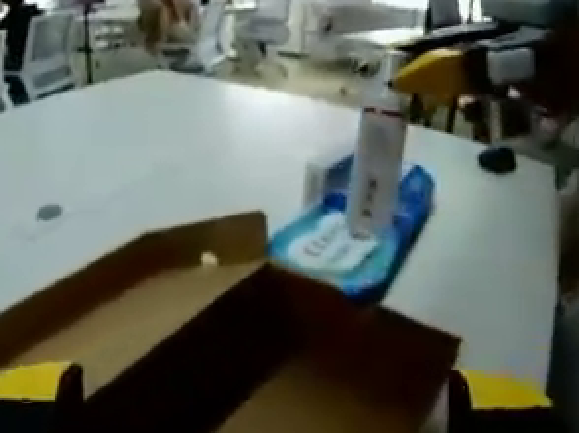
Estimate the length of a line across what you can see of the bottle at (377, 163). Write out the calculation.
Actual size ≈ 12.2 cm
Opposite edges: (366, 234), (395, 51)
Size in the image = √((395 − 366)² + (234 − 51)²) = 185 px
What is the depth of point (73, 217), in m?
0.511
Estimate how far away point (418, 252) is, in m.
0.467
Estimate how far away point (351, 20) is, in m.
4.470
